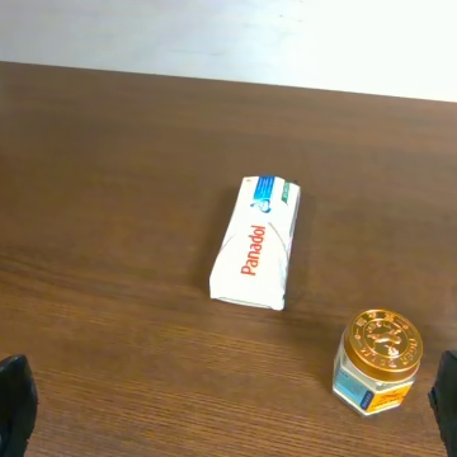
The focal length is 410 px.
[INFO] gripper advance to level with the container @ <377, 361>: 86 millimetres
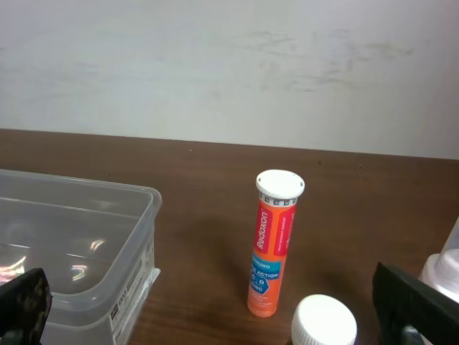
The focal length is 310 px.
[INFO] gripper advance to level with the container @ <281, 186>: 123 millimetres
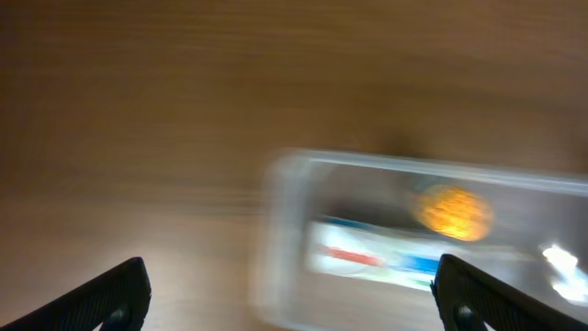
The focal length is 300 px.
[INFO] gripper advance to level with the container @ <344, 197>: 186 millimetres
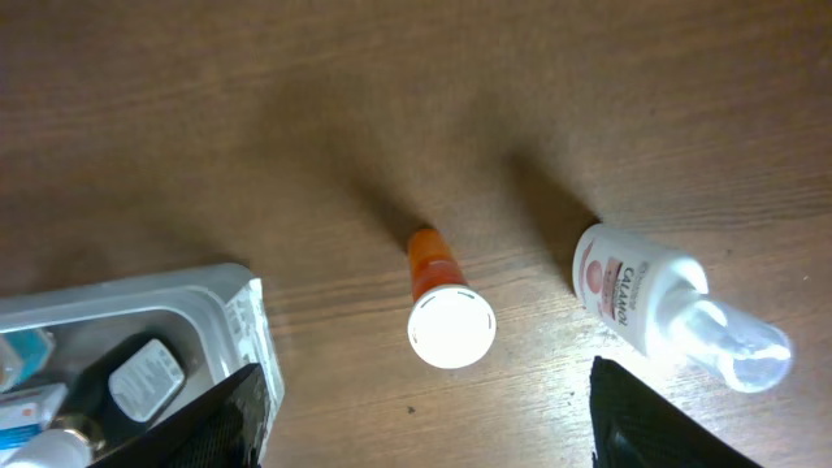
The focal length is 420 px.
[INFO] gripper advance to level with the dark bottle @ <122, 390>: 111 millimetres
